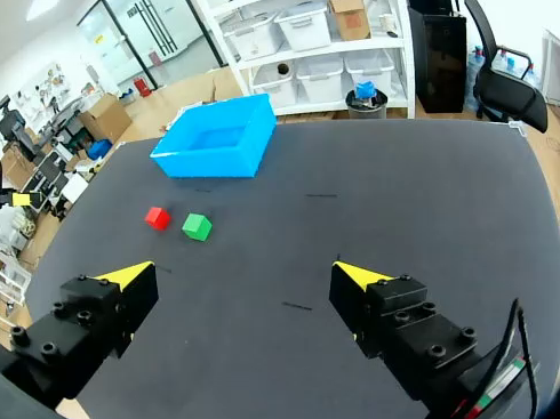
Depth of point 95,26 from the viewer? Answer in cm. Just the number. 242
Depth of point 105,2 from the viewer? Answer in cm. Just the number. 206
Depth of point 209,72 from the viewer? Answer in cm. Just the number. 298
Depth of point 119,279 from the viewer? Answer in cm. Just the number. 8
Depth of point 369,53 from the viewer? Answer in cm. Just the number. 127
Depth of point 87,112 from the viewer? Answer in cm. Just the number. 247
